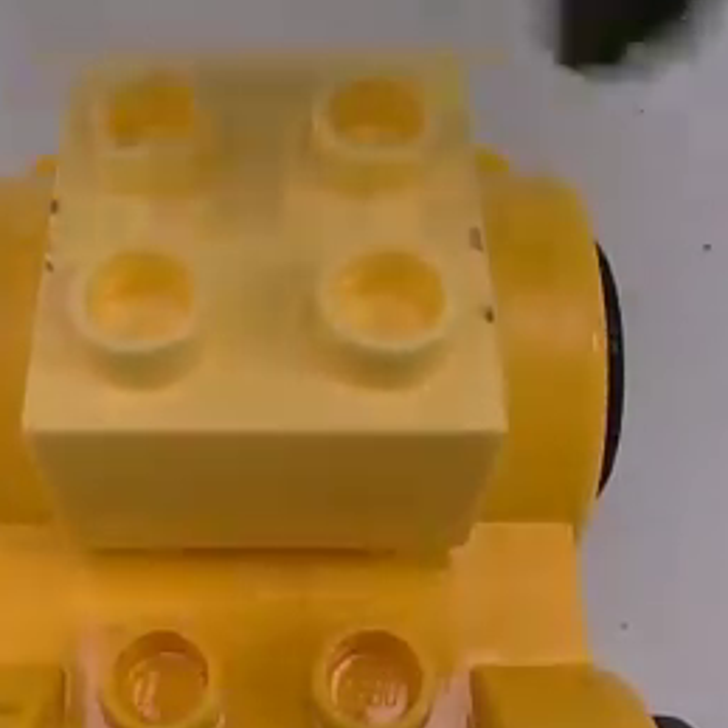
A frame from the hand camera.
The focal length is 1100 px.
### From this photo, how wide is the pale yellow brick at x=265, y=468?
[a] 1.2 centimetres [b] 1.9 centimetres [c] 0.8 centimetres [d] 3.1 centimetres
[d]

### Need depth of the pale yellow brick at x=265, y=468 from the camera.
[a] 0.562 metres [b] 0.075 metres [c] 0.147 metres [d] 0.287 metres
[b]

